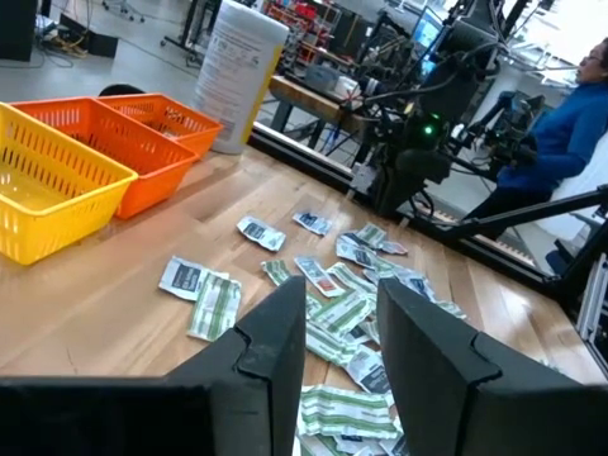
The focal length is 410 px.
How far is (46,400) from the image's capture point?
0.034 meters

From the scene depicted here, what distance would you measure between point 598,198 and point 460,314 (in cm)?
34.6

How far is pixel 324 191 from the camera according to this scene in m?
0.724

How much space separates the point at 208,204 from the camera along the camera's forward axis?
0.504 meters

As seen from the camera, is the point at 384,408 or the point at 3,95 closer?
the point at 384,408

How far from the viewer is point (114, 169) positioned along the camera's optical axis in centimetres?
36.0

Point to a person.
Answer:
(570, 108)

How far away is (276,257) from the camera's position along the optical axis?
0.460 meters

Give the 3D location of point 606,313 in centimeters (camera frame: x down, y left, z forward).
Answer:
(15.0, -53.0, 70.7)

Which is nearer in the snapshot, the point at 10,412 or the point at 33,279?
the point at 10,412

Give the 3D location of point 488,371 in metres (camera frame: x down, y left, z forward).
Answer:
(0.021, -0.027, 0.060)

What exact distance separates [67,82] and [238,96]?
10.873 ft

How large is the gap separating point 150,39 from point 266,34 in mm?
5458

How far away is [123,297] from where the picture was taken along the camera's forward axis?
31.5 centimetres

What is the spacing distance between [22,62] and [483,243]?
3.845m

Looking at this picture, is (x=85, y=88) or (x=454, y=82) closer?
(x=454, y=82)

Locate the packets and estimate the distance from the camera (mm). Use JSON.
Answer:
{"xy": [336, 298], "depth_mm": 430}

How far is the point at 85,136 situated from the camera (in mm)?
479

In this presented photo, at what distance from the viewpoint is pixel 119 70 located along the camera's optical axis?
411.7 centimetres
